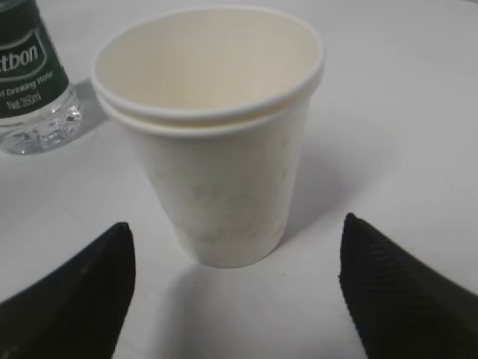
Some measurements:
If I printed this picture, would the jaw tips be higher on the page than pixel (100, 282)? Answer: Yes.
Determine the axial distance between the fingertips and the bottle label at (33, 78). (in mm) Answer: Approximately 79 mm.
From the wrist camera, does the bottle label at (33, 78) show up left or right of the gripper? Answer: Pretty sure it's left.
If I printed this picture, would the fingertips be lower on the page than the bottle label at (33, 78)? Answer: Yes.
